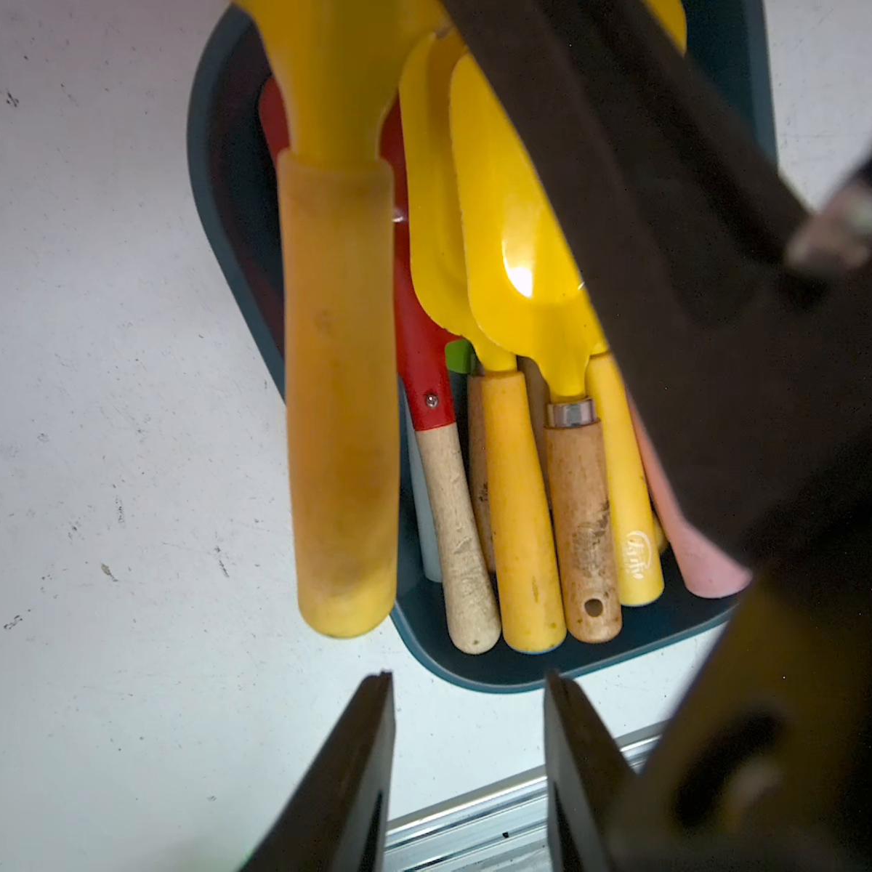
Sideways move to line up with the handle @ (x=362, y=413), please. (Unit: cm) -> 2.1 centimeters to the left
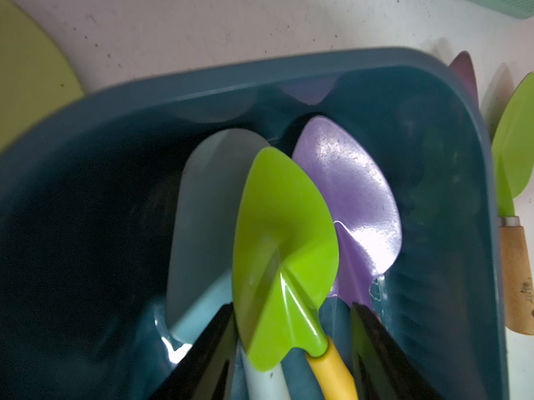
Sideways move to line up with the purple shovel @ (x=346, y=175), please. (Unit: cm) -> 3.1 centimeters to the right
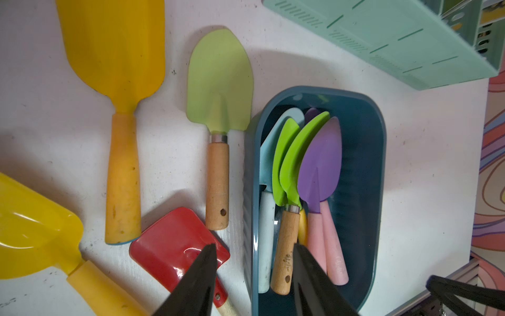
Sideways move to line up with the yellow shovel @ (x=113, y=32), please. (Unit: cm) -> 11.6 centimeters to the left
